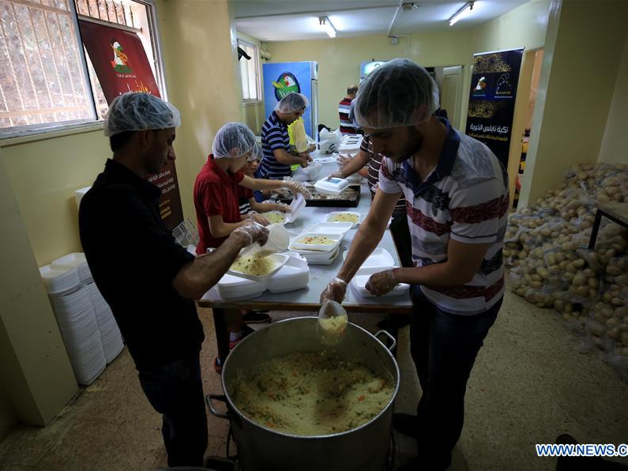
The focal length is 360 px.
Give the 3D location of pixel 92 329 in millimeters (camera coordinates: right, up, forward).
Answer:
(-1462, -621, 2360)

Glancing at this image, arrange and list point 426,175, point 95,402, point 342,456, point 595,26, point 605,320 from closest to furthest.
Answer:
point 342,456
point 426,175
point 95,402
point 605,320
point 595,26

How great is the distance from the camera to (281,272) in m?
1.72

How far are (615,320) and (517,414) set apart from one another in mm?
1177

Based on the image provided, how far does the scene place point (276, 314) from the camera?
3.25m

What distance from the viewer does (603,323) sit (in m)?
2.79

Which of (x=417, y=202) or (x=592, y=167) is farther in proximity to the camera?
(x=592, y=167)

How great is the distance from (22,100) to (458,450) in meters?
3.31

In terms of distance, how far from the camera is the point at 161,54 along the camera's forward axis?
3.78 metres

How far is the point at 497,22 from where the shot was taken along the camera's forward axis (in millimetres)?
6739

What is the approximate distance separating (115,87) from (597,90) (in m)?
4.58

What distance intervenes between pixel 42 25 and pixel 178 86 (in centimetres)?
170

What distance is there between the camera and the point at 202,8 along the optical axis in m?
3.76

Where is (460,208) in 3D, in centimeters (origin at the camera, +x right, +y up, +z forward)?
(47, 9, 118)

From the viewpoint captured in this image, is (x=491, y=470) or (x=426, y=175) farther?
(x=491, y=470)

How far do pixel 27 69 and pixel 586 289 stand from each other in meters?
4.39

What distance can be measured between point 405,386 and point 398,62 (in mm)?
1979

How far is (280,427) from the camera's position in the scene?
1187 mm

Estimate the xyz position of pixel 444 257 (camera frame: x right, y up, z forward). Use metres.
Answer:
(0.48, -0.08, 1.37)

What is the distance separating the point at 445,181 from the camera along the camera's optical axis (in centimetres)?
120

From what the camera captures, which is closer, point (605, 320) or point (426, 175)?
point (426, 175)

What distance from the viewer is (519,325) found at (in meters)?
3.05

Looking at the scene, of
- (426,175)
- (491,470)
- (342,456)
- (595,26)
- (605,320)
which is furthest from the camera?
(595,26)
